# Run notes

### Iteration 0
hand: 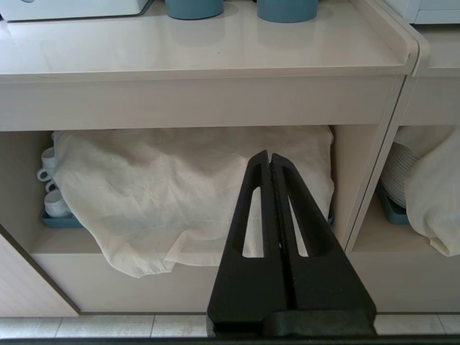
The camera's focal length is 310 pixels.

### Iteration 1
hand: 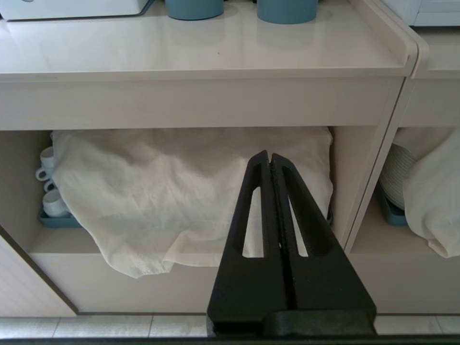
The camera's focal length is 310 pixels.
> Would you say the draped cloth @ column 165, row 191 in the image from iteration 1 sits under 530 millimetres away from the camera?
no
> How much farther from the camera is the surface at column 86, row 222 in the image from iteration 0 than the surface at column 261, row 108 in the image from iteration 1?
302 millimetres

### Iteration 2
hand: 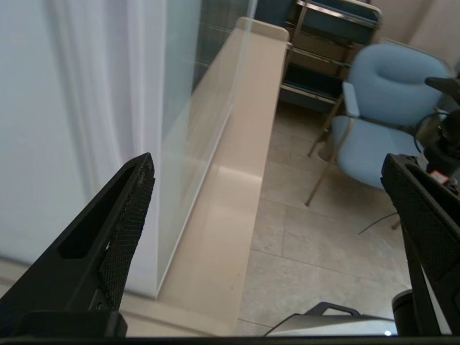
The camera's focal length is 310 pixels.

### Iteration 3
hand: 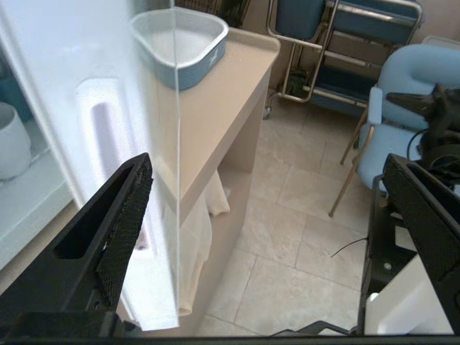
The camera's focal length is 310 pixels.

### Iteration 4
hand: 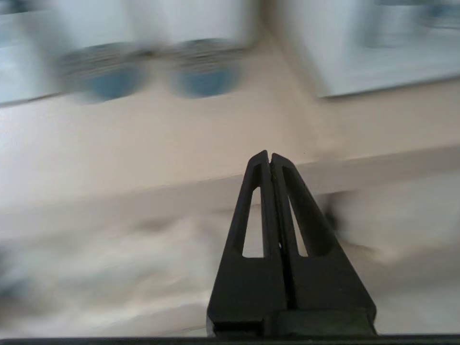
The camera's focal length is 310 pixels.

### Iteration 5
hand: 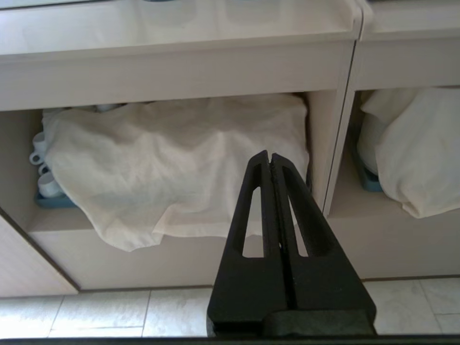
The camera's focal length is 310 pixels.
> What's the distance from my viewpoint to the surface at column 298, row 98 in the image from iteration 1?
~482 millimetres
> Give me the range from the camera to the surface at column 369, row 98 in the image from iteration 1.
~479 millimetres
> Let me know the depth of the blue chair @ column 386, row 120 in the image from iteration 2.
~1744 millimetres
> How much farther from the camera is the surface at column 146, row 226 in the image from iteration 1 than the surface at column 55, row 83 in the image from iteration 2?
683 millimetres
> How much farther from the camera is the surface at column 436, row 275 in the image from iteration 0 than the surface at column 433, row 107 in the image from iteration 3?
334 millimetres
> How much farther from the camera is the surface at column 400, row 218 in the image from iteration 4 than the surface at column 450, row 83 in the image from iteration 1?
376 millimetres
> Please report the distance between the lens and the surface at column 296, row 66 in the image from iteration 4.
~578 millimetres
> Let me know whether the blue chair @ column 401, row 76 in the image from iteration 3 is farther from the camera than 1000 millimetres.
yes
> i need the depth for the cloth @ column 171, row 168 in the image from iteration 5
~825 millimetres
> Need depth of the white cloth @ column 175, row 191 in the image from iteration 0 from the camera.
~779 millimetres
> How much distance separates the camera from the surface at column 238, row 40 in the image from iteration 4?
~650 millimetres
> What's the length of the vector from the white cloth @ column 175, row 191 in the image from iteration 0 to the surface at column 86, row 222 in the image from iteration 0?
~242 millimetres
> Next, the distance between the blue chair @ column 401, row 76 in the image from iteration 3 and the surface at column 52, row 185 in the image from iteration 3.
~1611 millimetres
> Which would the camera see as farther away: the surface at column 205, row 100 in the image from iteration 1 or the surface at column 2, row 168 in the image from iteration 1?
the surface at column 2, row 168 in the image from iteration 1
